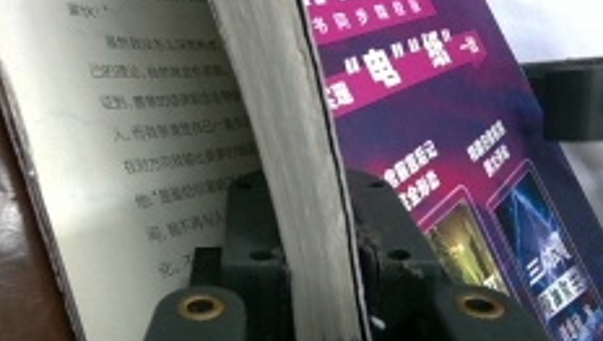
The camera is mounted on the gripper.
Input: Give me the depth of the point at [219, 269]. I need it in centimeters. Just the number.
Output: 8.3
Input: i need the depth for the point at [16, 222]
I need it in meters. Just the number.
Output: 0.087
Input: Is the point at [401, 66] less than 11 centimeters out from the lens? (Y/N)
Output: N
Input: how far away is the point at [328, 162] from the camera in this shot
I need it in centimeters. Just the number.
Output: 7.5
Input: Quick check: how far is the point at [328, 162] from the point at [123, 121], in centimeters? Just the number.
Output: 5.0
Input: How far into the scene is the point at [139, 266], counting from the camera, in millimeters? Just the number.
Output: 85
